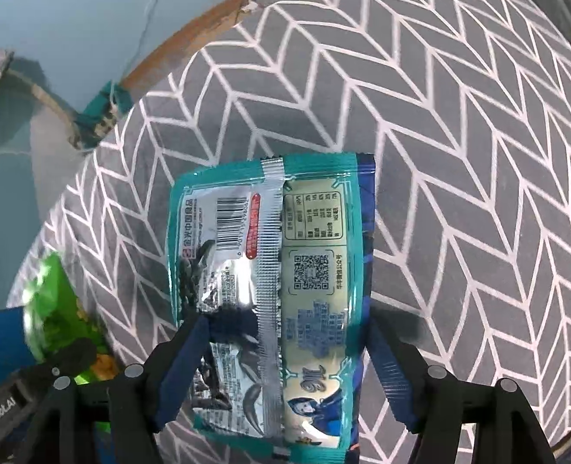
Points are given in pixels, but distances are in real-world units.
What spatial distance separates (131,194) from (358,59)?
0.147 m

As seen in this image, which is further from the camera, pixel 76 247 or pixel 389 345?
pixel 76 247

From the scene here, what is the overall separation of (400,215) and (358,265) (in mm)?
29

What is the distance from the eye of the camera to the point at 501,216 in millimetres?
95

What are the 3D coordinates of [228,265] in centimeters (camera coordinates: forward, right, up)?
(11.7, -2.6, -1.5)

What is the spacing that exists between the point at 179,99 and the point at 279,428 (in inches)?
7.39

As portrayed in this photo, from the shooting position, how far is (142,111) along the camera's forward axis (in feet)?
0.466

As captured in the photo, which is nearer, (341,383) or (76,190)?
(341,383)

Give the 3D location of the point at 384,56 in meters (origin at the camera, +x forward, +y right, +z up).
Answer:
(0.108, 0.049, 0.089)

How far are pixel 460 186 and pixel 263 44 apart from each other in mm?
124

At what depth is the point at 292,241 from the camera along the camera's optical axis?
11.2 cm

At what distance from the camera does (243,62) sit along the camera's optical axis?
0.126 metres

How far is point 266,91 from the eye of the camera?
122 millimetres

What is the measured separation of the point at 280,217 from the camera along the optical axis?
0.113 meters

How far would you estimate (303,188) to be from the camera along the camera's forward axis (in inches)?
4.44

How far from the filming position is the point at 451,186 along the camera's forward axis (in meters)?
0.102

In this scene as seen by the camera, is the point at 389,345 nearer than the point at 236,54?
Yes

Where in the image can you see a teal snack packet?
(272, 298)
